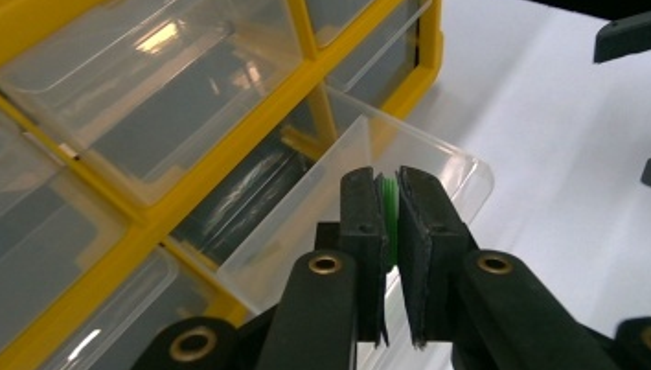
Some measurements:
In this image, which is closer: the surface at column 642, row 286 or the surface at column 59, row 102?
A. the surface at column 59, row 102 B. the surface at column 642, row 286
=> A
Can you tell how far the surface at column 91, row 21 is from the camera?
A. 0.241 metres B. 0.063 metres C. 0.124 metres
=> C
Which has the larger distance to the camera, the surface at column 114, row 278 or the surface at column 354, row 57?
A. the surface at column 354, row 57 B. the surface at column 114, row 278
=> A
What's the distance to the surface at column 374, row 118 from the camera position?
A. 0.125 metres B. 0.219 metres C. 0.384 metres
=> B
